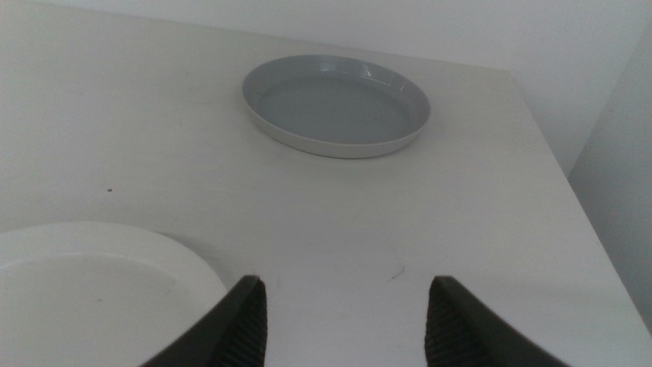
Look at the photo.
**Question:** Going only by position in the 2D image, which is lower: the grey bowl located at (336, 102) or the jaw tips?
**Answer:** The jaw tips

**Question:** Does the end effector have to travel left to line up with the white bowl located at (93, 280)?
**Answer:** Yes

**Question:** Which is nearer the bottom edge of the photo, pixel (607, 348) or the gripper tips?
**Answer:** Pixel (607, 348)

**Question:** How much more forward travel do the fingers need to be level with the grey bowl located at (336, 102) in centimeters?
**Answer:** Roughly 38.7 cm

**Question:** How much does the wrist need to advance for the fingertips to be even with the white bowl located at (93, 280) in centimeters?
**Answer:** Roughly 13.4 cm

